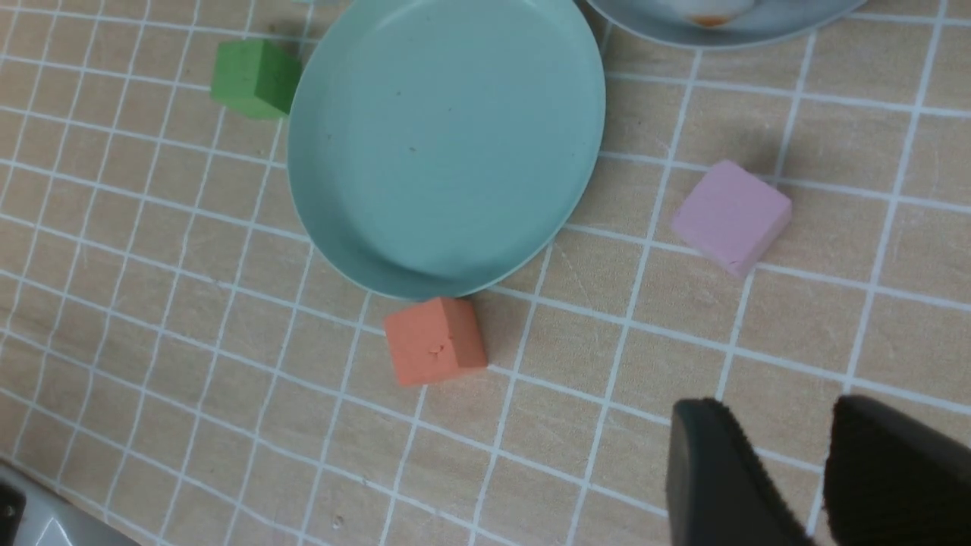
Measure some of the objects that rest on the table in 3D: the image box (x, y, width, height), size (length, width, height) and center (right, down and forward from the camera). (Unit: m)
- orange cube: [384, 297, 104, 89]; [0.038, 0.038, 0.036]; [-0.022, 0.037, 0.348] m
- green cube: [210, 39, 92, 80]; [0.038, 0.038, 0.036]; [-0.134, -0.113, 0.421] m

